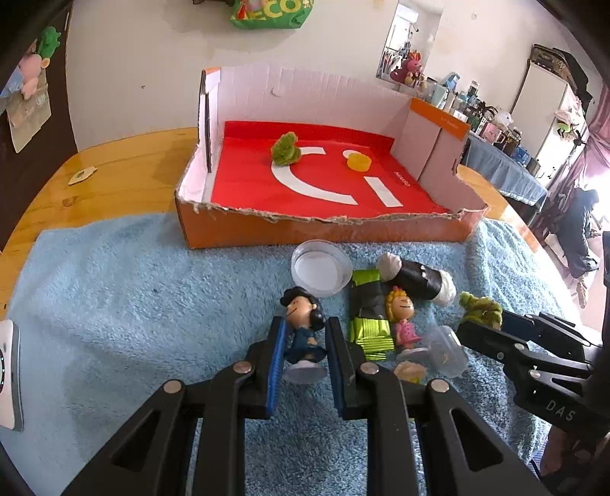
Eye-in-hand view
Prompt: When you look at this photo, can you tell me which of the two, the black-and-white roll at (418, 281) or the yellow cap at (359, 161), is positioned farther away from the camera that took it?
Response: The yellow cap.

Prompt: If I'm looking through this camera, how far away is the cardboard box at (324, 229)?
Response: Around 0.154 m.

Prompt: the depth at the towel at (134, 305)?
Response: Around 0.121 m.

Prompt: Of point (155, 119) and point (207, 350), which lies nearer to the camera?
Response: Point (207, 350).

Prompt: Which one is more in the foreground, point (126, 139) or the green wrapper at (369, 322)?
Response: The green wrapper at (369, 322).

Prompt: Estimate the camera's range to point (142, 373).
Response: Around 0.098 m.

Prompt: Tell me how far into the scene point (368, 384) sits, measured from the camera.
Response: Around 0.071 m.

